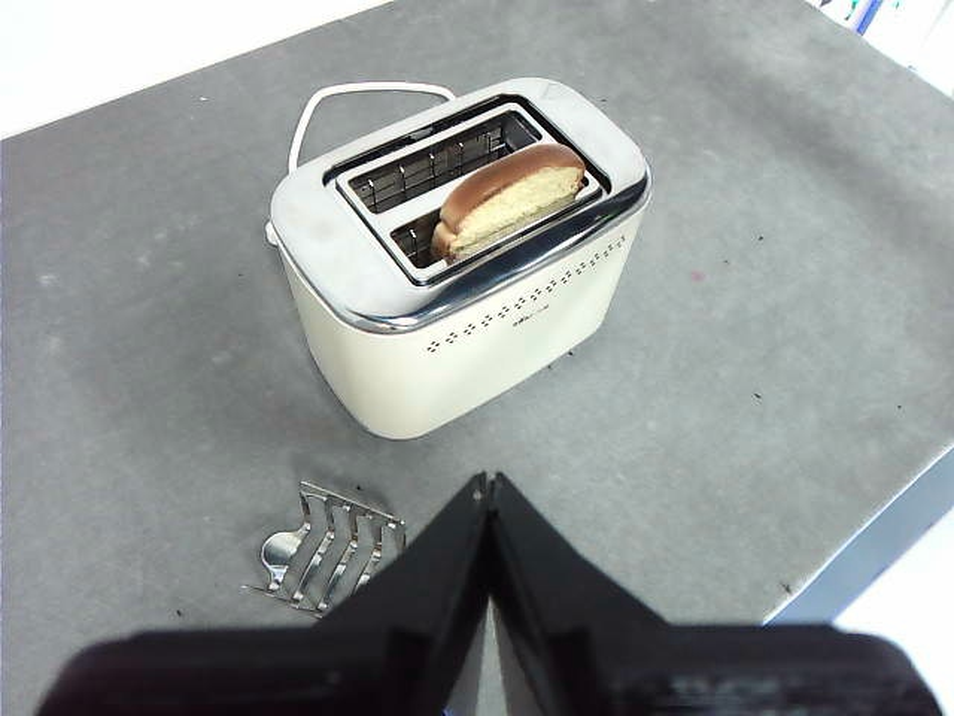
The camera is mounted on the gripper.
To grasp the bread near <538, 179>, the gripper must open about 4.4 cm.
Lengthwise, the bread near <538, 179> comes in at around 10.2 cm.
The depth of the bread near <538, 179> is 41.1 cm.
